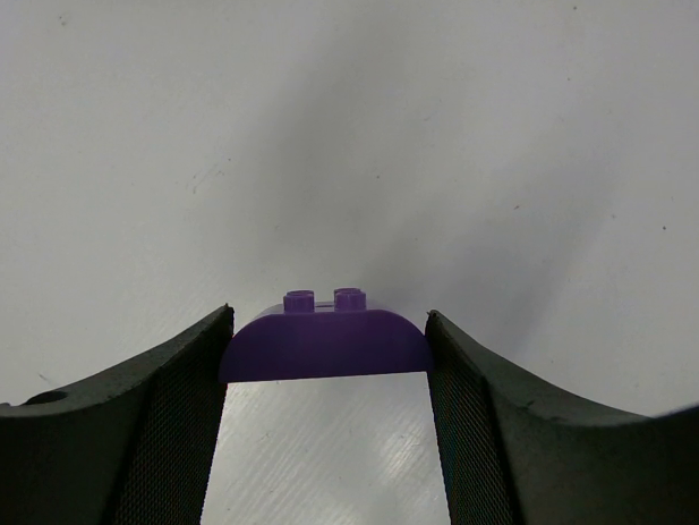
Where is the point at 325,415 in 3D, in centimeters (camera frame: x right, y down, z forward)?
(-1.6, 10.1, 29.3)

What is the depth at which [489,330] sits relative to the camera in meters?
0.300

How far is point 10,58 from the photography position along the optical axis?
1.086ft

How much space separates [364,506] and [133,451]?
24.6 centimetres

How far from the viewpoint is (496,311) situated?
11.90 inches

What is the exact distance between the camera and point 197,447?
11.1 cm

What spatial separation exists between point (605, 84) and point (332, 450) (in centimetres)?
32.6

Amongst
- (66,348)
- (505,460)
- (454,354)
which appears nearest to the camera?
(505,460)

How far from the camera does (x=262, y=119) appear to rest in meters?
0.322

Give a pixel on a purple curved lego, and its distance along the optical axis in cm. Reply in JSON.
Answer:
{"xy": [327, 345], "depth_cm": 12.4}

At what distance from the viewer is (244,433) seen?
292mm

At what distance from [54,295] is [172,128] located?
5.66 inches

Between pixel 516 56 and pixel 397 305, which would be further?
pixel 516 56

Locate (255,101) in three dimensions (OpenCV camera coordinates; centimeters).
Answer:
(-6.9, -11.8, 32.4)

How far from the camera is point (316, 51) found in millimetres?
330

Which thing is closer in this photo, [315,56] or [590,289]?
[590,289]

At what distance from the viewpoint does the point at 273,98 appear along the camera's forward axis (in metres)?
0.325

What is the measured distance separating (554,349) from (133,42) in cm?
37.9
